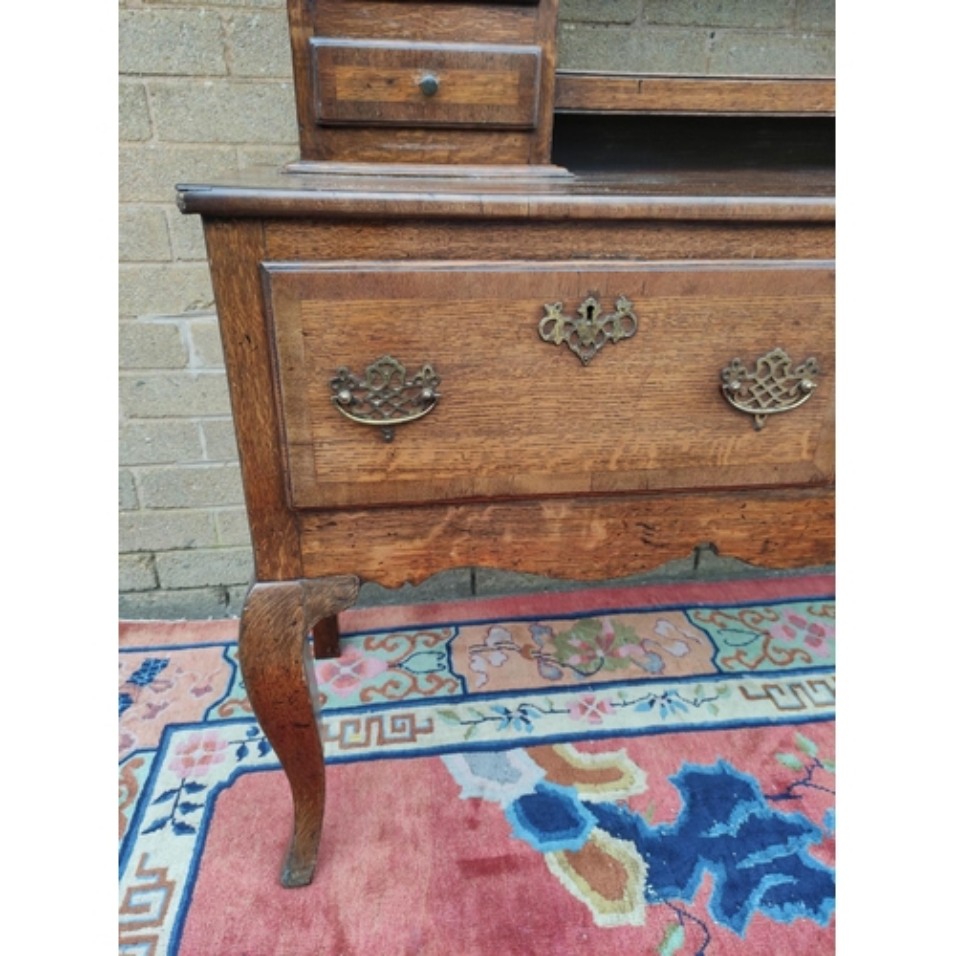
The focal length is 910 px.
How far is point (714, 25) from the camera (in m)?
1.475
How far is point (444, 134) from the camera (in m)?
1.168
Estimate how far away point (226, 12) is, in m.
1.407
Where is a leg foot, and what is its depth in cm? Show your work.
Location: (293, 693)
Edge pixels: (285, 582), (301, 884)
Apparent size = √((301 − 285)² + (884 − 582)²) = 302 px
Real size ≈ 36.0 cm
Depth = focal length × real size ÷ apparent size = 910 × 36.0 ÷ 302 = 108.5 cm
